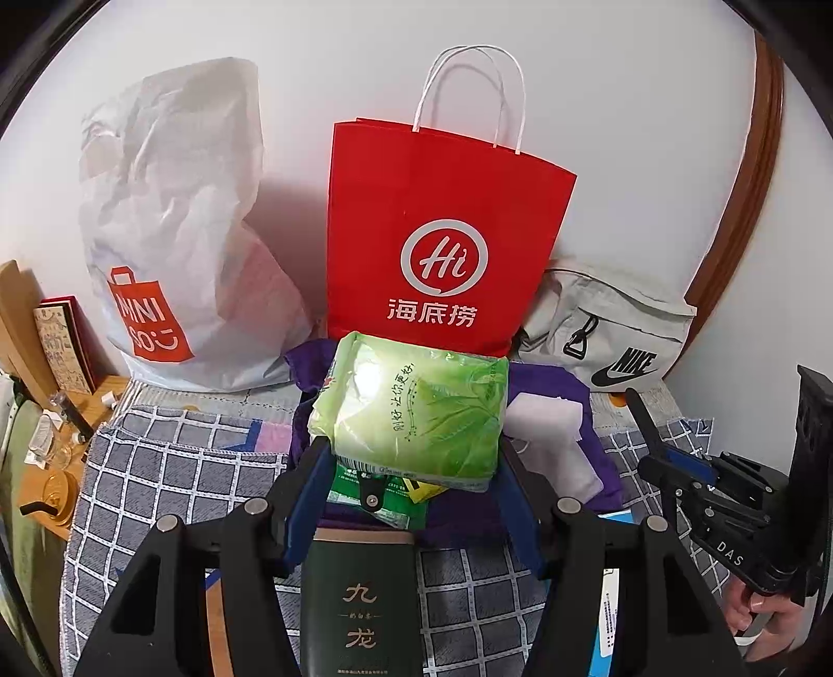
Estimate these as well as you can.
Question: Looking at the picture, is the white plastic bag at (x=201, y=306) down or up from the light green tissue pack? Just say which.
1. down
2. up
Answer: 2.

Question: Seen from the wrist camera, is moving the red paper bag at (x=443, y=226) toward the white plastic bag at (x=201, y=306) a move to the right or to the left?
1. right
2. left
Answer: 2.

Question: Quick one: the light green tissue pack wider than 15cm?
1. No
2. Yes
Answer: 1.

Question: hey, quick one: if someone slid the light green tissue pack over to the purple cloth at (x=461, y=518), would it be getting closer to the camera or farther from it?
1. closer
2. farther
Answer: 2.

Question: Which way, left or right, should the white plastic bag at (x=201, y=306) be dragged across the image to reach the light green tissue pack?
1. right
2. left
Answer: 1.

